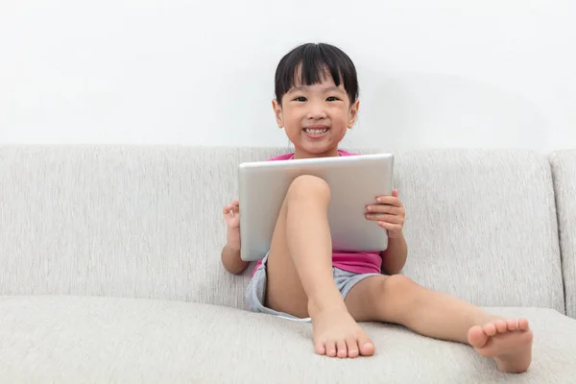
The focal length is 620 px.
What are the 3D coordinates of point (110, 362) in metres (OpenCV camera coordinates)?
(-0.27, 0.26, 0.95)

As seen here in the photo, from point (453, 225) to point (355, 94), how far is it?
42 cm

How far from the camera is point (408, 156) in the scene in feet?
5.34

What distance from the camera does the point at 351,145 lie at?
1850mm

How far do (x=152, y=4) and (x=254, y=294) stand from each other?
3.06 feet

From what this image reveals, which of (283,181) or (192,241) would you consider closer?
(283,181)

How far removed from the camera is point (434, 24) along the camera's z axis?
1.81 meters

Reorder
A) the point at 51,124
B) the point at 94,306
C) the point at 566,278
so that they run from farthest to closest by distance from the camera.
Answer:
the point at 51,124 > the point at 566,278 > the point at 94,306

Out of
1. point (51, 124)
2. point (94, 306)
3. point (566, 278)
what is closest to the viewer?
point (94, 306)

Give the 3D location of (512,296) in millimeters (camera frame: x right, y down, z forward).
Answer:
(549, 255, 1506)

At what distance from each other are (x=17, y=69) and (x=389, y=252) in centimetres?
120

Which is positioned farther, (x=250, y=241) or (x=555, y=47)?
(x=555, y=47)

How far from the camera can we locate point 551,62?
6.01 feet

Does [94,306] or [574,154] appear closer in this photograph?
[94,306]

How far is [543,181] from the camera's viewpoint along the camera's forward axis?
1594 mm

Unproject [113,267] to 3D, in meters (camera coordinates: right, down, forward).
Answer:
(-0.43, 0.19, 1.52)

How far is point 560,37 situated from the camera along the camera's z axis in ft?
5.98

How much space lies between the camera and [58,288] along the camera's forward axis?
150cm

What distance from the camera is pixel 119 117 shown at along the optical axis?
71.3 inches

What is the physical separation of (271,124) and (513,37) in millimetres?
758

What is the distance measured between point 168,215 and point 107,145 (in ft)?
0.84

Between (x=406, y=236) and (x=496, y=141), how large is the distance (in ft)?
1.60

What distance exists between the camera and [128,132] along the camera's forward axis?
71.3 inches
